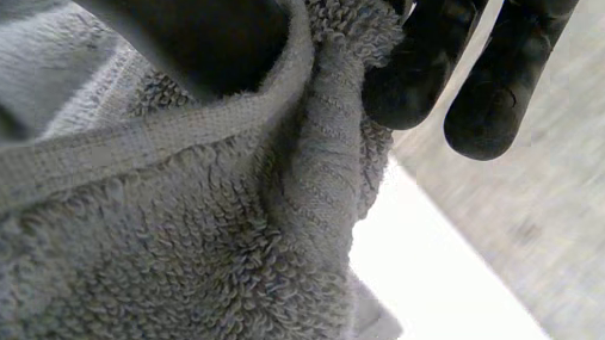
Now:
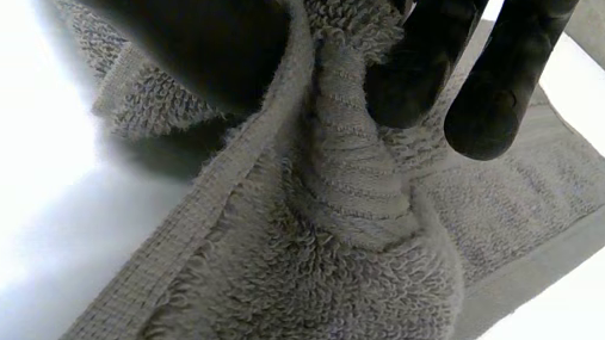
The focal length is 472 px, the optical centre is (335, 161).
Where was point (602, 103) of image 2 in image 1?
[449, 267]
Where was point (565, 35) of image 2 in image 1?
[424, 197]
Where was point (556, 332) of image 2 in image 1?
out of view
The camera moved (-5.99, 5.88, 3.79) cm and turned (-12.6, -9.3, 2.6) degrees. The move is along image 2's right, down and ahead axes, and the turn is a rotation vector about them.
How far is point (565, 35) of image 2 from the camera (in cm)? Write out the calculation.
In image 1: (424, 197)
Lens distortion: small
Without the rotation = (424, 197) rotated by (12.6, 9.3, -2.6) degrees = (507, 86)
Shift in x = 507 − 565 = -58 px
Pixels from centre = 507 − 335 = 172 px
Depth = (focal length × move right − pixels from centre × move ahead) / shift = (472 × (-5.99) − 172 × 3.79) / (-58) = (-2827.28 − 651.88) / (-58) = -3479.16 / (-58) = 60.0 cm
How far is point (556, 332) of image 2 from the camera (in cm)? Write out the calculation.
In image 1: out of view, so can't triangulate
Depth by eye ≈ 27.7 cm
